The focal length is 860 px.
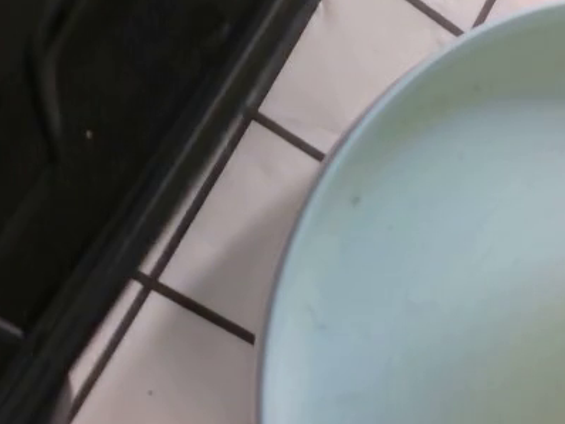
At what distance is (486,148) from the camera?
0.223m

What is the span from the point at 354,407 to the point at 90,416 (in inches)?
2.42

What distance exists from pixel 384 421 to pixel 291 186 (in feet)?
0.208

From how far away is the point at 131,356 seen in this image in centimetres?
20.6

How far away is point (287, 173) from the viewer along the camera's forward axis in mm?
220

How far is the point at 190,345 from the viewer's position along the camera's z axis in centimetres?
20.9

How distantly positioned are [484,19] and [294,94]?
5.9 centimetres

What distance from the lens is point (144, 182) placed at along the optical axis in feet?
0.660

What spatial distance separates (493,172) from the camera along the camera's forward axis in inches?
8.77

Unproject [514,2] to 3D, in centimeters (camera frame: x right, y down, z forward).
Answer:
(6.5, -5.8, 24.1)

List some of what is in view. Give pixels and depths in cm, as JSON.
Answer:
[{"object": "light blue plate", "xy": [491, 311], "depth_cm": 22.0}]

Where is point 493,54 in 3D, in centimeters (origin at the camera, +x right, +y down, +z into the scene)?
(5.2, -3.9, 21.2)

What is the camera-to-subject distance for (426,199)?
0.218m

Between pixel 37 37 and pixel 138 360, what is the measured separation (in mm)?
76

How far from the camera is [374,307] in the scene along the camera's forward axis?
0.211m
